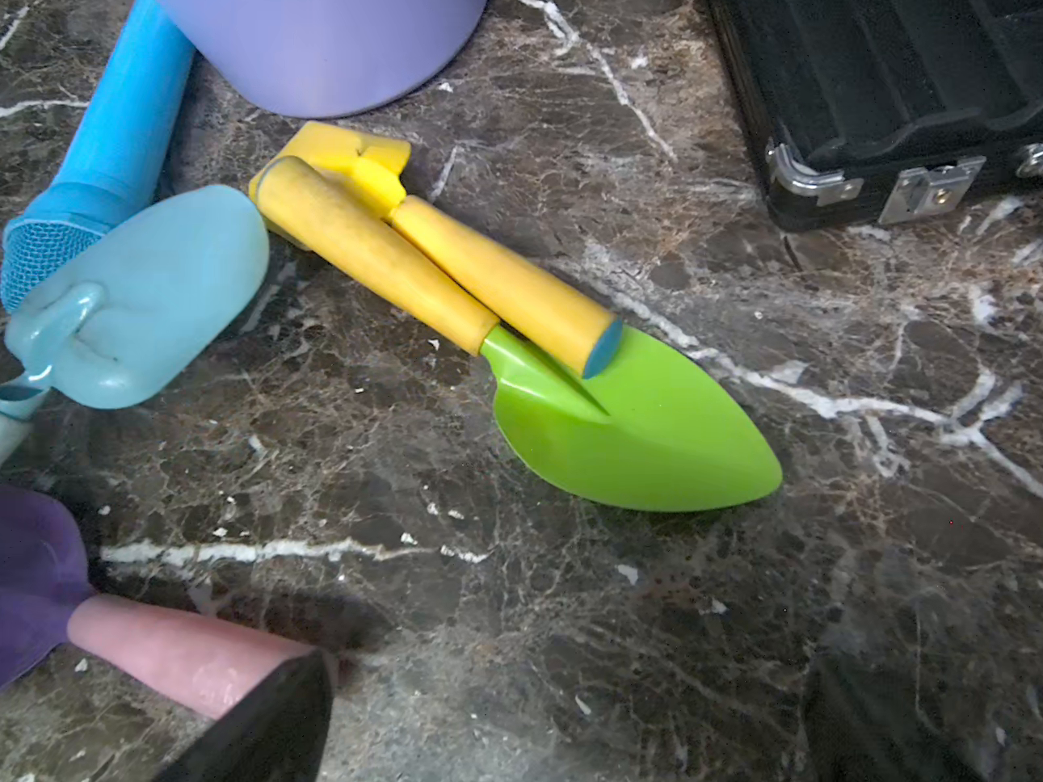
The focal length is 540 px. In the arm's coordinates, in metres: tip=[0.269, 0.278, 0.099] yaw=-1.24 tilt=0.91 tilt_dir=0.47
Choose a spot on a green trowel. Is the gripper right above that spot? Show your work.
Green trowel: at (640, 438)
Spot straight below the gripper: (611, 662)
Error right in the image ~ 0.012 m
Error up in the image ~ 0.067 m
Image right, in the arm's axes = (cos(yaw), sin(yaw)) = (cos(-1.24), sin(-1.24)) = (0.325, -0.946)
Image up, in the arm's axes = (-sin(yaw), cos(yaw)) = (0.946, 0.325)
Move = error right * image right + error up * image up = 0.012 * (0.325, -0.946) + 0.067 * (0.946, 0.325) = (0.067, 0.010) m
New position = tip + move = (0.269, 0.278) + (0.067, 0.010) = (0.336, 0.288) m
Length of the move = sqrt(0.067**2 + 0.010**2) = 0.068 m
Lined up (within 0.02 m)? 0.068 >= 0.02, so no
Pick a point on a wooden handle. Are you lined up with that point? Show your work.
Wooden handle: at (300, 199)
Spot straight below the gripper: (611, 662)
Error right in the image ~ -0.116 m
Error up in the image ~ 0.154 m
Image right, in the arm's axes = (cos(yaw), sin(yaw)) = (cos(-1.24), sin(-1.24)) = (0.325, -0.946)
Image up, in the arm's axes = (-sin(yaw), cos(yaw)) = (0.946, 0.325)
Move = error right * image right + error up * image up = -0.116 * (0.325, -0.946) + 0.154 * (0.946, 0.325) = (0.108, 0.160) m
New position = tip + move = (0.269, 0.278) + (0.108, 0.160) = (0.377, 0.438) m
Length of the move = sqrt(0.108**2 + 0.160**2) = 0.193 m
Lined up (within 0.02 m)? 0.193 >= 0.02, so no
